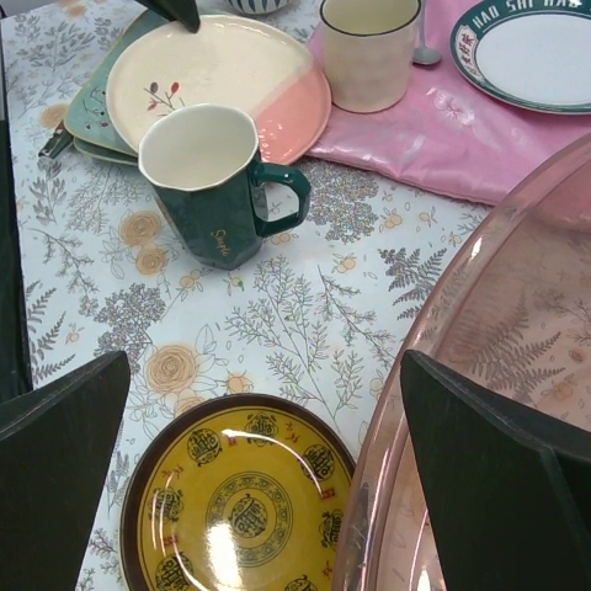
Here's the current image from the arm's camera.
Operator: If I add a logo on one half, which half keeps it off the mug near 200,159, left or right?
(A) left
(B) right
Robot: B
Operator: Would taping a card over the right half of the image leave the mug near 200,159 mostly uncovered?
(A) yes
(B) no
Robot: A
Operator: If you kept only the pixel columns with index below width / 2, would the part of the pink cloth near 454,142 still be visible?
(A) no
(B) yes
Robot: A
